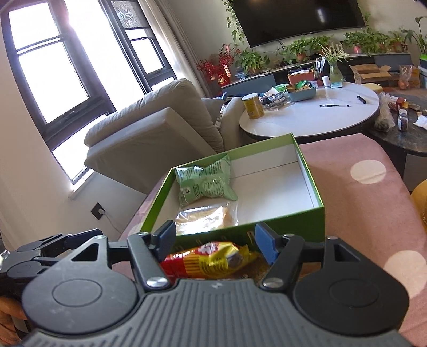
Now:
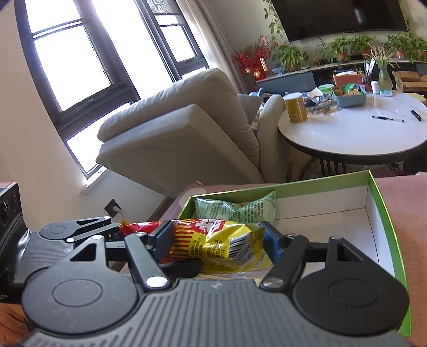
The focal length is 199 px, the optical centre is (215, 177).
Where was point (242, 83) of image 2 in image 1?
[208, 90]
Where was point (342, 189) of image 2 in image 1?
[275, 148]
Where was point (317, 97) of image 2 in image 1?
[273, 95]
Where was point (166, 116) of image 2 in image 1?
[146, 118]
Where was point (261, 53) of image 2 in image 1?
[224, 60]
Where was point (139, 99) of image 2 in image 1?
[114, 109]
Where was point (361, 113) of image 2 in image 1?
[311, 104]
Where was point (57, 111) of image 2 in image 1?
[43, 124]
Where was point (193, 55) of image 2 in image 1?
[161, 66]
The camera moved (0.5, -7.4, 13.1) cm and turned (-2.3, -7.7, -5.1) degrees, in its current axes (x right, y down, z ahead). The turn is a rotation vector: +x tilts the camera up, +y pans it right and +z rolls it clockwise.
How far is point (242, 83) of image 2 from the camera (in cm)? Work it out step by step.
In image 1: (208, 90)
Lens distortion: too large to triangulate
Depth by eye ≈ 214.4 cm
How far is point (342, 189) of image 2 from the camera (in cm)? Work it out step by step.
In image 1: (275, 148)
Lens distortion: too large to triangulate
Depth by eye ≈ 22.6 cm
